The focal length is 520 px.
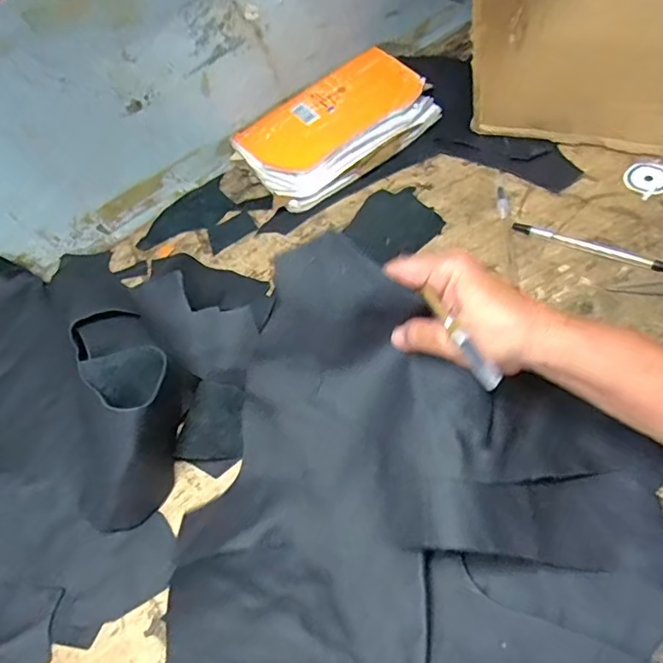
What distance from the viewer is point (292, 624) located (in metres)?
0.32

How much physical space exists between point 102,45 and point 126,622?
481mm

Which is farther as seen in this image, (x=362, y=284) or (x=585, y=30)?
(x=585, y=30)

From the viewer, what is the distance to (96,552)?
0.39 m

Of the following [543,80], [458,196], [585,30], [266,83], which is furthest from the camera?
[266,83]

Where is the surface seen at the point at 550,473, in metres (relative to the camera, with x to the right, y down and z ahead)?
(0.138, 0.089, 0.329)

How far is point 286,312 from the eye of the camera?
14.28 inches

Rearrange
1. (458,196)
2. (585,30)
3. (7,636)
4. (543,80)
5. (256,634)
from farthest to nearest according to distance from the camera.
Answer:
(458,196), (543,80), (585,30), (7,636), (256,634)

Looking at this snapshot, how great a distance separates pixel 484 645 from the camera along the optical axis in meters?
0.31

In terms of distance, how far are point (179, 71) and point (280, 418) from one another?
14.73 inches

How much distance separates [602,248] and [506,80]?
0.577 ft

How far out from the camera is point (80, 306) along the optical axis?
1.678ft

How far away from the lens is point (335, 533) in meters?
0.35

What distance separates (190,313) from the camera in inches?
16.44

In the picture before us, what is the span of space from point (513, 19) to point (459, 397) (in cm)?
29.9

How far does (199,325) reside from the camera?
417 mm

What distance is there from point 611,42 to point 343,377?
1.098 feet

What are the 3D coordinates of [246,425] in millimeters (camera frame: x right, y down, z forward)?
(-65, 72, 401)

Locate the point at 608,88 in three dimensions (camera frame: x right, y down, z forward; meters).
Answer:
(0.235, -0.206, 0.445)

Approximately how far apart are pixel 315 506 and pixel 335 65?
50.0 cm

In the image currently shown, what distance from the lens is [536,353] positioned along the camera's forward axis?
30.3 cm

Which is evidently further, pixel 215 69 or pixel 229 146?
pixel 229 146

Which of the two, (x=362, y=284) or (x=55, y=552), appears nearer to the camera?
(x=362, y=284)
